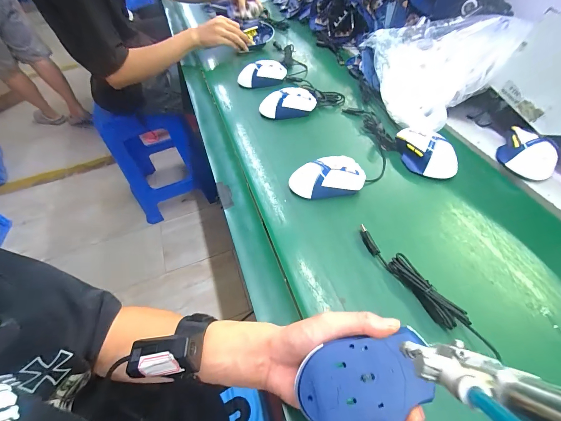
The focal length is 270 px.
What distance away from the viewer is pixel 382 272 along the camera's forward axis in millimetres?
366

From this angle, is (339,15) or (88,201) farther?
(88,201)

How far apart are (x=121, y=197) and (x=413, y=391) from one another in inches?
76.72

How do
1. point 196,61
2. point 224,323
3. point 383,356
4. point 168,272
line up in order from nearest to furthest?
point 383,356 → point 224,323 → point 196,61 → point 168,272

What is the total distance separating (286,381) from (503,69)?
611 mm

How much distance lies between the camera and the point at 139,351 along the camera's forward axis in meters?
0.257

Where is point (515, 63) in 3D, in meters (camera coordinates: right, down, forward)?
(0.407, -0.255, 0.460)

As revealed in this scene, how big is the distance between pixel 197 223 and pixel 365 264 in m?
1.217

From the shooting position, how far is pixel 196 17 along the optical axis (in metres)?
1.291

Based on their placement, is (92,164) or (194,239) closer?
(194,239)

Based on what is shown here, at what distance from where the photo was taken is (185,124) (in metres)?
1.197

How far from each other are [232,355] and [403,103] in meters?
0.558

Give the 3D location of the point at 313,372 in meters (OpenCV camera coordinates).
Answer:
(0.028, 0.138, 0.226)

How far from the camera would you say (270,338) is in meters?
0.268

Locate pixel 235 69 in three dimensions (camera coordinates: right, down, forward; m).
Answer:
(-0.153, -0.483, 0.907)

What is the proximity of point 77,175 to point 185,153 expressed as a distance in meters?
1.235

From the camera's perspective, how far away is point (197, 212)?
1.472 m

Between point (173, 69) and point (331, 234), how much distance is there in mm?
970

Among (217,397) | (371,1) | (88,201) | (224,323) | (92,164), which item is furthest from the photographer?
(92,164)

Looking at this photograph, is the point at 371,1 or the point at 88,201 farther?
the point at 88,201

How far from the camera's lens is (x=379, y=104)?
0.585 metres

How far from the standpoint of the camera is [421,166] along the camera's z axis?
1.530 ft

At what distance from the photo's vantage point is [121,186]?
1843 mm
